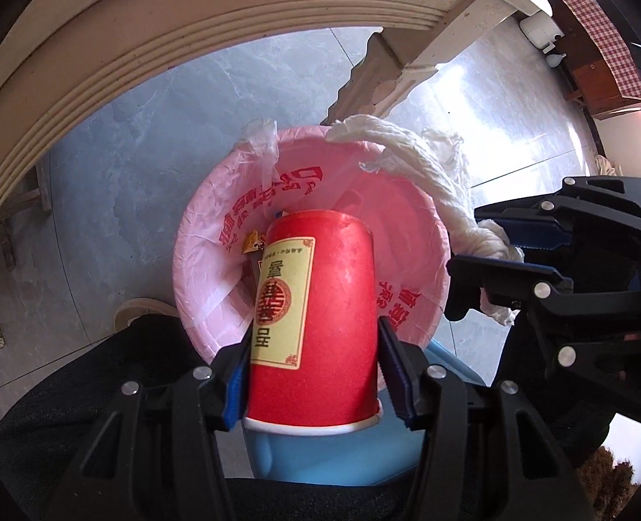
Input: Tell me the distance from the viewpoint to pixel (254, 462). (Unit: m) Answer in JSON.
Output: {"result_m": 0.222}
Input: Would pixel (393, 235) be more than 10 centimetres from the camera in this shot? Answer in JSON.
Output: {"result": true}
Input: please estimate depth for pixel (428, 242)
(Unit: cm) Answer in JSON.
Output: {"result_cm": 25.1}
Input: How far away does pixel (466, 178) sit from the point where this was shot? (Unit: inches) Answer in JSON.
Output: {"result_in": 4.3}
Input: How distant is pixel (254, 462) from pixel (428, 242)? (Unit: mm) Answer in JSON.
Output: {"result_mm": 314}
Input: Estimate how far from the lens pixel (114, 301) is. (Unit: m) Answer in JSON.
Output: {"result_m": 0.394}
